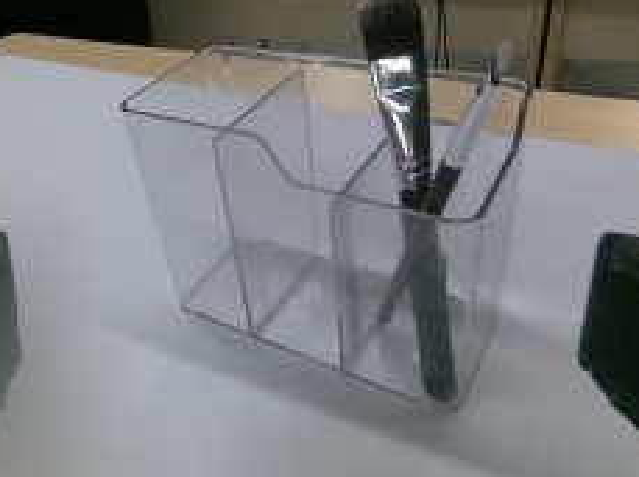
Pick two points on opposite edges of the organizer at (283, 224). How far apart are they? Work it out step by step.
Physical span ≈ 11.2 cm
Opposite edges: (295, 349), (332, 58)
Apparent span = √((332 − 295)² + (349 − 58)²) = 293 px
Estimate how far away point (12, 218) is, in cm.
35.4
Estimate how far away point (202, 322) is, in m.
0.265
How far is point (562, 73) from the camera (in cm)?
142.1
